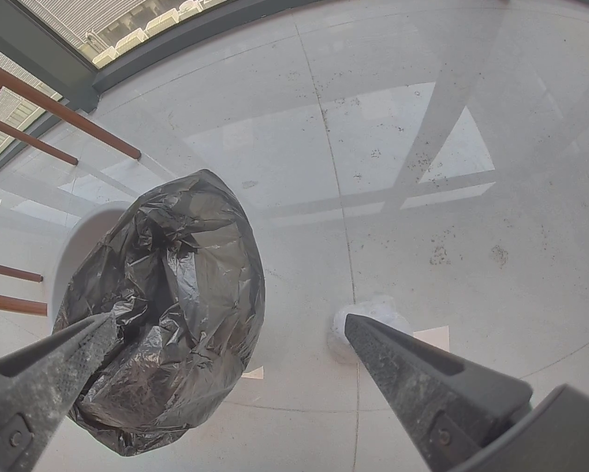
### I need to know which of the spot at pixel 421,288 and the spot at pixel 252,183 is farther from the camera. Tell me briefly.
The spot at pixel 252,183 lies farther out.

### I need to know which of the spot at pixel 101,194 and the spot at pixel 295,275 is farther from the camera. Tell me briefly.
The spot at pixel 101,194 lies farther out.

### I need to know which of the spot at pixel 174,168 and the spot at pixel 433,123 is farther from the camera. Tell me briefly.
The spot at pixel 174,168 lies farther out.

